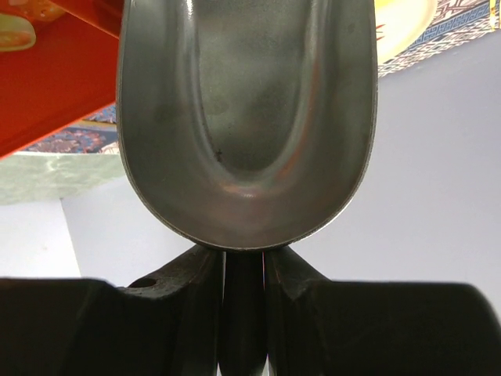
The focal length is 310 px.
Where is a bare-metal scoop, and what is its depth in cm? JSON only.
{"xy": [247, 95], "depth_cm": 12.1}
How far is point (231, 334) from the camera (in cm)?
9.7
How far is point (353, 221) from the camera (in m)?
0.497
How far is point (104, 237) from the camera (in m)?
0.710
